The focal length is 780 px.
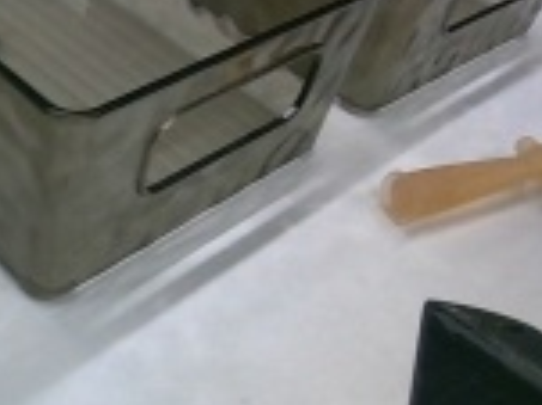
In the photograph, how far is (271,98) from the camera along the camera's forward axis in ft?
1.16

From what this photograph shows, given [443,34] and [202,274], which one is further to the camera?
[443,34]

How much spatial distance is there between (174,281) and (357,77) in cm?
14.1

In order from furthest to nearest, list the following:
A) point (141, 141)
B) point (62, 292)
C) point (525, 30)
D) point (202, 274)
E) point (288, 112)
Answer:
point (525, 30)
point (288, 112)
point (202, 274)
point (62, 292)
point (141, 141)

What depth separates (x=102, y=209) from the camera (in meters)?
0.23

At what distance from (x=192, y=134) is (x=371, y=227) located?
0.258 feet

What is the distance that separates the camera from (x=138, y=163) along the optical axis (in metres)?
0.23

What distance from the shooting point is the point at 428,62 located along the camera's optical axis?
1.255 ft

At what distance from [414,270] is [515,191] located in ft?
0.25

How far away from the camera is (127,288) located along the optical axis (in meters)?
0.26

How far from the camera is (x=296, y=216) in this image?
12.11 inches

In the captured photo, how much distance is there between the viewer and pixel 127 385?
22.9cm

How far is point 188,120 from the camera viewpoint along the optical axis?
12.91 inches

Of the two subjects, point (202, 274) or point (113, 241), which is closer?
point (113, 241)

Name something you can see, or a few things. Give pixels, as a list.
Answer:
- small tan-handled clear utensil [486,184]

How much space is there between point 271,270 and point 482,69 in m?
0.19

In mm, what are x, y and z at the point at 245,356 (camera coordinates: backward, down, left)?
(-251, 49, 8)

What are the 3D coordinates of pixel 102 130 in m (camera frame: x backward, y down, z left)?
(-0.203, -0.019, 0.044)
